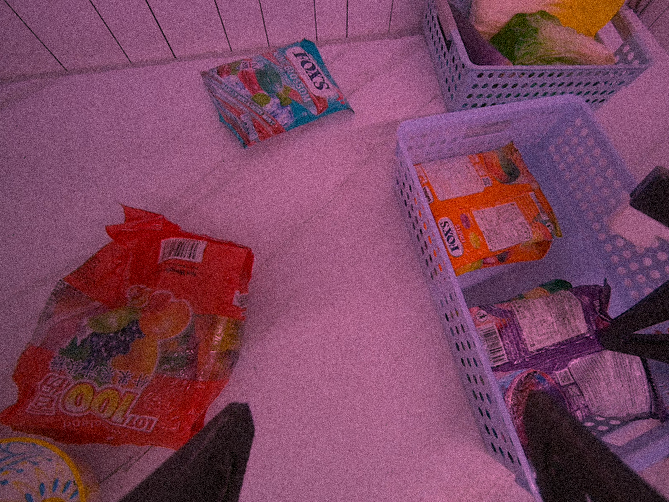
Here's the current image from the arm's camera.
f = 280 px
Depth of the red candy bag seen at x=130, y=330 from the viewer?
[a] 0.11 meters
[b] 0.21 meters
b
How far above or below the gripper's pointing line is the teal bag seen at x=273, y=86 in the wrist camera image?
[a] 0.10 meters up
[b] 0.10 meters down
a
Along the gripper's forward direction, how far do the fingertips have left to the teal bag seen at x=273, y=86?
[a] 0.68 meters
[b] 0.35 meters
b
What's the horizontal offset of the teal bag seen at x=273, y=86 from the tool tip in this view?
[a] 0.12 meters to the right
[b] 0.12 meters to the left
b
